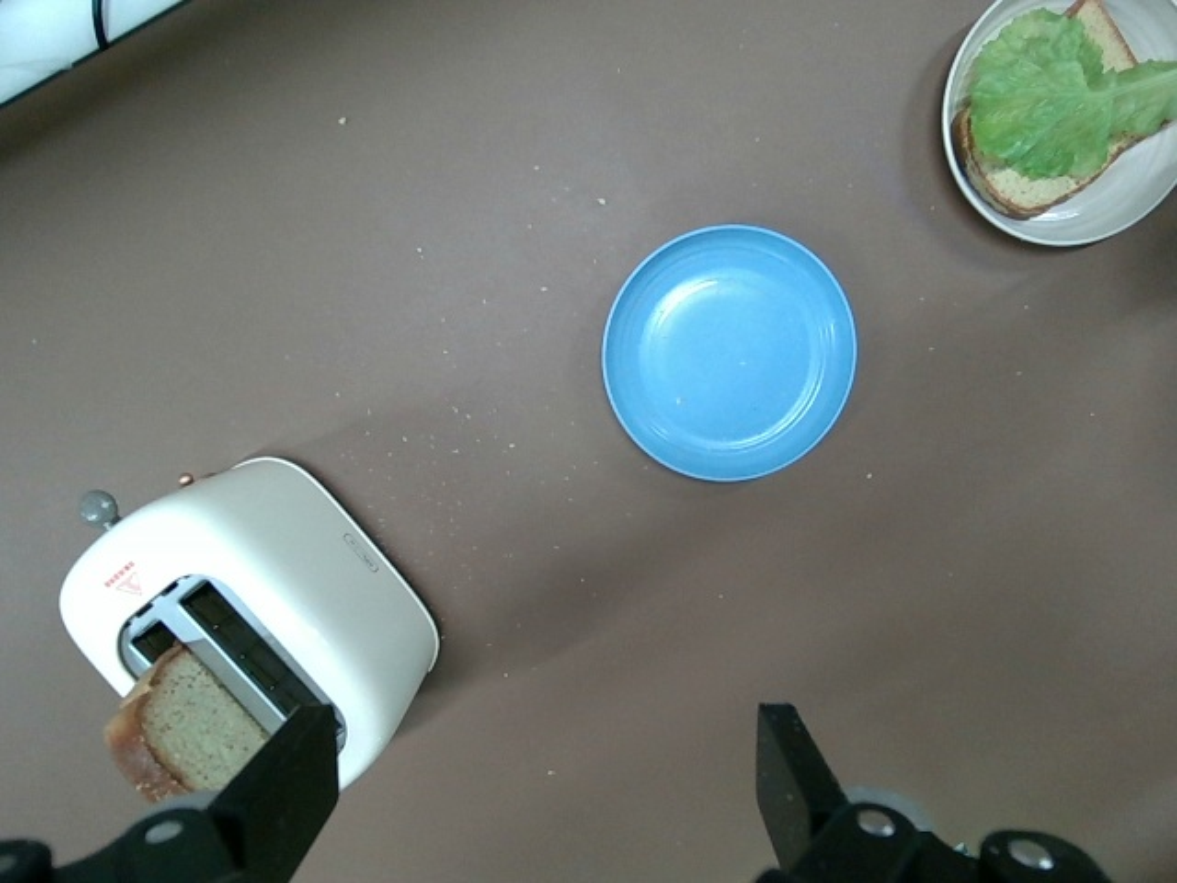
Operator: Cutting a strip off one side of this photo to lose the green lettuce leaf near column 1049, row 111 but keep the toaster near column 247, row 569, which side should I cut, right or left?
Robot: Right
Operator: A caption banner slides in from one edge of the photo. From which edge, bottom or top, must it come to cover the green lettuce leaf near column 1049, row 111 before the toaster near column 247, row 569?
Robot: Top
Operator: Which way would you flick the green lettuce leaf near column 1049, row 111, left or right from the camera's view, to shrink its gap to the toaster near column 247, row 569?
Robot: Left
